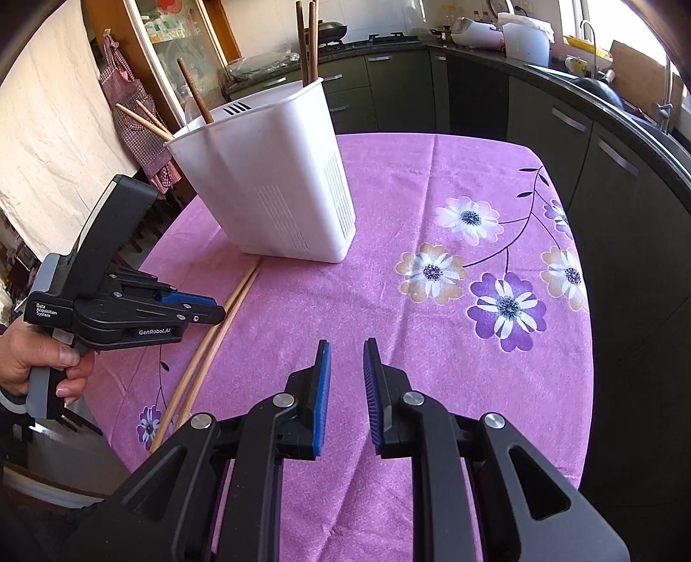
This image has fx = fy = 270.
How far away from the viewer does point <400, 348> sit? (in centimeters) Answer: ~19.0 cm
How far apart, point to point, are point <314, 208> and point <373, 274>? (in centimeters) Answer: ~8.0 cm
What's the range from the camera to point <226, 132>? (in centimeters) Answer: ~14.7 cm
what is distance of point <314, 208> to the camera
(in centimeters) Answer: ~19.4 cm
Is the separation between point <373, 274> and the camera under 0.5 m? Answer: yes
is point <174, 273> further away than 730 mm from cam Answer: no
